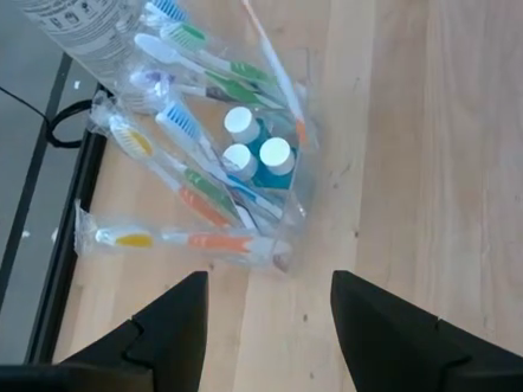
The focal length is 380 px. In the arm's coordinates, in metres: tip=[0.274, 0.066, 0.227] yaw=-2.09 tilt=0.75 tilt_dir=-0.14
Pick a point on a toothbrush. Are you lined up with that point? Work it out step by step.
Toothbrush: pixel (285, 84)
Spot straight below the gripper: (337, 328)
Gap right in the picture ≈ -0.020 m
Gap up in the picture ≈ 0.196 m
Picture right, in the arm's axes = (cos(yaw), sin(yaw)) = (cos(-2.09), sin(-2.09)) = (-0.496, -0.868)
Picture up, in the arm's axes = (-sin(yaw), cos(yaw)) = (0.868, -0.496)
Move = gap right * picture right + gap up * picture up = -0.020 * (-0.496, -0.868) + 0.196 * (0.868, -0.496) = (0.180, -0.080) m
New position = tip + move = (0.274, 0.066) + (0.180, -0.080) = (0.454, -0.014) m
Length of the move = sqrt(0.180^2 + (-0.080)^2) = 0.197 m
Lined up (within 0.02 m)? 0.197 >= 0.02, so no
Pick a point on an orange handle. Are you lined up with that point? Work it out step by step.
Orange handle: pixel (194, 200)
Spot straight below the gripper: (337, 328)
Gap right in the picture ≈ -0.086 m
Gap up in the picture ≈ 0.086 m
Picture right, in the arm's axes = (cos(yaw), sin(yaw)) = (cos(-2.09), sin(-2.09)) = (-0.496, -0.868)
Picture up, in the arm's axes = (-sin(yaw), cos(yaw)) = (0.868, -0.496)
Move = gap right * picture right + gap up * picture up = -0.086 * (-0.496, -0.868) + 0.086 * (0.868, -0.496) = (0.117, 0.032) m
New position = tip + move = (0.274, 0.066) + (0.117, 0.032) = (0.391, 0.098) m
Length of the move = sqrt(0.117^2 + 0.032^2) = 0.121 m
Lined up (within 0.02 m)? 0.121 >= 0.02, so no
